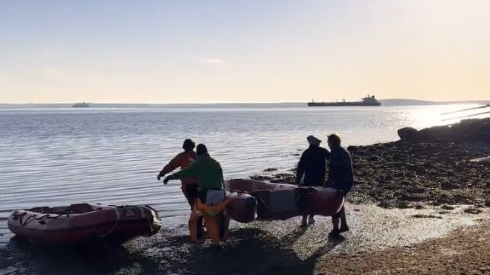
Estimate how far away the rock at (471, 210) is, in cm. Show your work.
Edge pixels: (464, 209), (481, 212)
Actual span ≈ 37.4 cm
Span in pixels = √((481 − 464)² + (212 − 209)²) = 17 px
Focal length ≈ 560 px
Depth = focal length × actual span / span in pixels = 560 × 37.4 / 17 = 1232.0 cm
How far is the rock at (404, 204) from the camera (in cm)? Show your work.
Edge pixels: (396, 206), (412, 206)
Actual span ≈ 36.4 cm
Span in pixels = 412 − 396 = 16 px
Depth = focal length × actual span / span in pixels = 560 × 36.4 / 16 = 1274.0 cm
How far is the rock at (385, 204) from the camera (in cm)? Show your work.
Edge pixels: (377, 205), (392, 205)
Actual span ≈ 36.2 cm
Span in pixels = 392 − 377 = 15 px
Depth = focal length × actual span / span in pixels = 560 × 36.2 / 15 = 1351.5 cm
